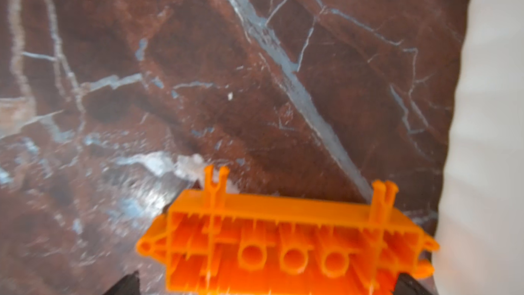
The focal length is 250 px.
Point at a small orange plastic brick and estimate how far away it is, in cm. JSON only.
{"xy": [258, 246], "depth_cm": 9.5}
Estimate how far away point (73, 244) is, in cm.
11.7
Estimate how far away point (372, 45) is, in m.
0.106
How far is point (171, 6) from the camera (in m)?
0.101
